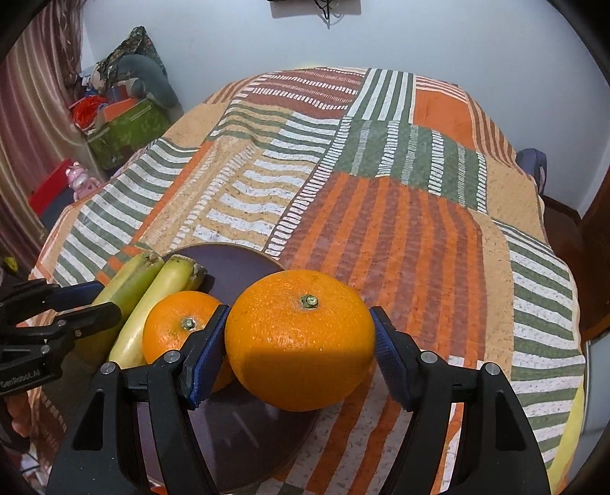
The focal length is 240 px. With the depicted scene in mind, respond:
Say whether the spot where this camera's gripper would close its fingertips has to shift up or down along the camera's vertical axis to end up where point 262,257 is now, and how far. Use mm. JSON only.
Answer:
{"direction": "up", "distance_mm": 33}

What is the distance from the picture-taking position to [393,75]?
14.49 inches

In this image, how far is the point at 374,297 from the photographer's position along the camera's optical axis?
152mm

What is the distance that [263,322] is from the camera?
0.087m

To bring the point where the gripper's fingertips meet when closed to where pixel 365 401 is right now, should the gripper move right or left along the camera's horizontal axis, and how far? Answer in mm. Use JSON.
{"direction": "right", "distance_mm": 38}

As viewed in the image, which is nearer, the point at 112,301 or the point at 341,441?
the point at 341,441

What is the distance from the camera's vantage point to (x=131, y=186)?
10.85 inches

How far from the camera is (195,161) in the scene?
294 mm

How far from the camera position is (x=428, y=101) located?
314mm

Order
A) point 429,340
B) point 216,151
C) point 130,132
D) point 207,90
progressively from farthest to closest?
point 207,90 → point 130,132 → point 216,151 → point 429,340

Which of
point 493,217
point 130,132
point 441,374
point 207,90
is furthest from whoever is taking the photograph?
point 207,90

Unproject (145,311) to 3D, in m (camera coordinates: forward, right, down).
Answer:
(0.136, -0.106, 0.041)

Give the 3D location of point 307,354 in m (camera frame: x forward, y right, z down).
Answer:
(0.081, 0.004, 0.037)

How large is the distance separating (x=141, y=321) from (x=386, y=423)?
0.170 meters

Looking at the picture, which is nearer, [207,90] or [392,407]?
[392,407]

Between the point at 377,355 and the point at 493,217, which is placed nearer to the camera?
the point at 377,355

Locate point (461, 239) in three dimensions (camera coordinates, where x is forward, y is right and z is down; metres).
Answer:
(0.170, 0.143, -0.011)

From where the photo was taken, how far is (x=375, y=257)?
0.567 ft

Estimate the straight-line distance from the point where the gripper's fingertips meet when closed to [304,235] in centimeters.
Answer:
8.6

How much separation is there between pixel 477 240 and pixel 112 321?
0.984ft

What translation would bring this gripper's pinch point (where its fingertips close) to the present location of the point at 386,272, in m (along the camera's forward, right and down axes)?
(0.033, 0.063, -0.022)

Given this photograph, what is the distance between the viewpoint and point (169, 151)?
31.5cm

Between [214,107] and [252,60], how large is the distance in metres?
0.905

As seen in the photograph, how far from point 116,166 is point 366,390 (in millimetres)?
1620

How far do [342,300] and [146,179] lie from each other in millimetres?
339

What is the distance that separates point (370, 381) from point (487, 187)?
27.5 cm

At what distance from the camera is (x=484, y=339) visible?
11.9 cm
